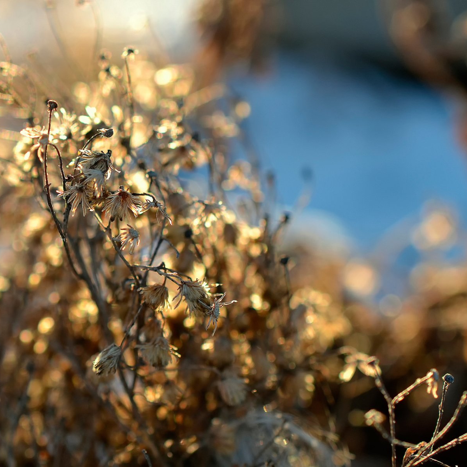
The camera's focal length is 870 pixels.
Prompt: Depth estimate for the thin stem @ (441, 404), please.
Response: Roughly 0.286 metres.

